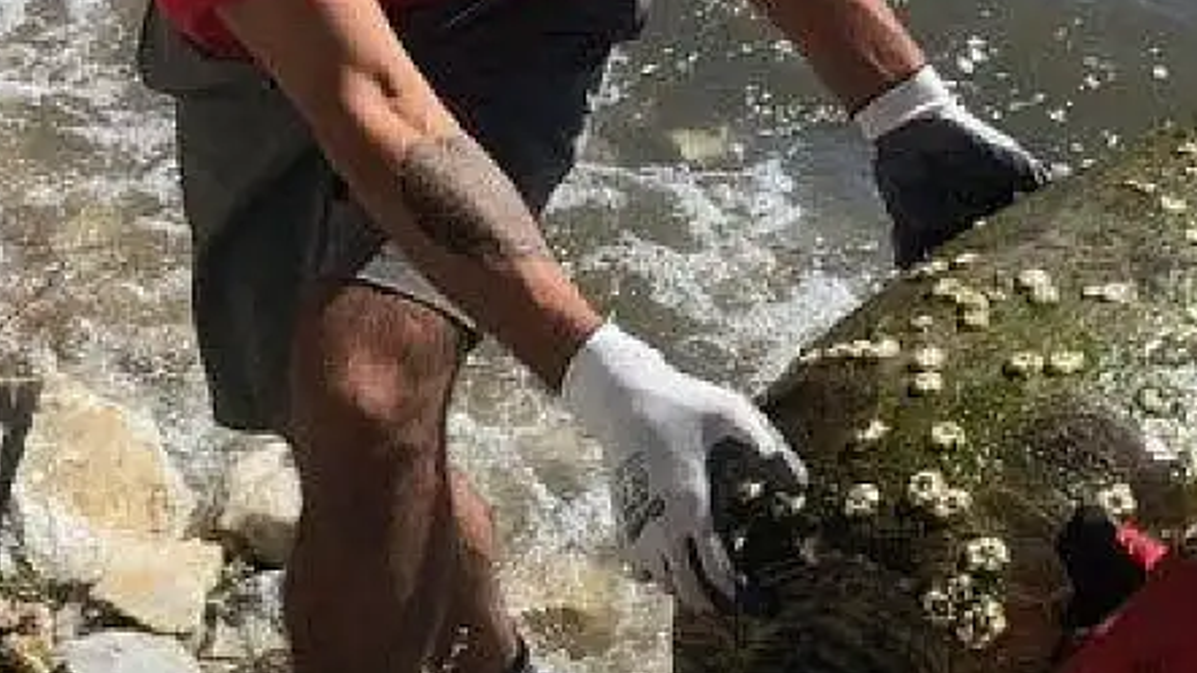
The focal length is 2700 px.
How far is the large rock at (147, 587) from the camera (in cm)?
428.9
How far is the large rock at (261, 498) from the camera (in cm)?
457.0
